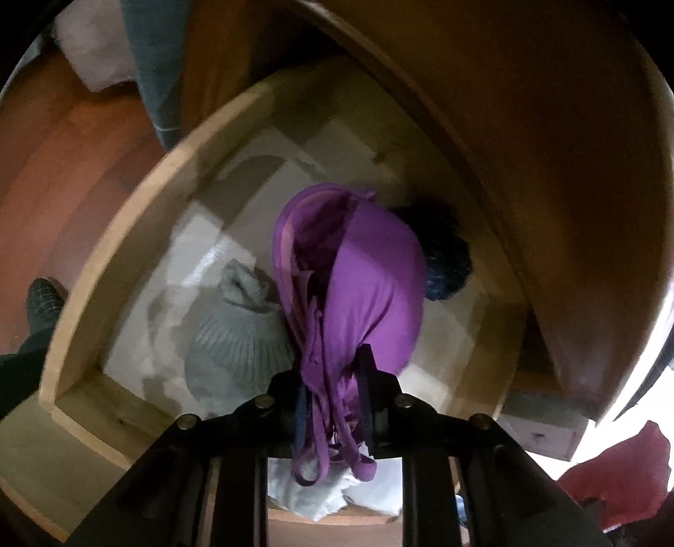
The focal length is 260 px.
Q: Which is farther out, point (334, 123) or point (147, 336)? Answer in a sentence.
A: Ranking point (334, 123) and point (147, 336) by depth, the farther comes out as point (334, 123).
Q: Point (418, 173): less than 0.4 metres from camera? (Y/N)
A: Y
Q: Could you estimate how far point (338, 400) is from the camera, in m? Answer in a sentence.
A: In this image, the depth of point (338, 400) is roughly 0.107 metres.
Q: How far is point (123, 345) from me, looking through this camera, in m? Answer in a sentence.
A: As far as I can tell, point (123, 345) is 0.119 metres from the camera.
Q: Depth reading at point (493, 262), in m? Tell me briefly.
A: The image puts point (493, 262) at a depth of 0.241 metres.
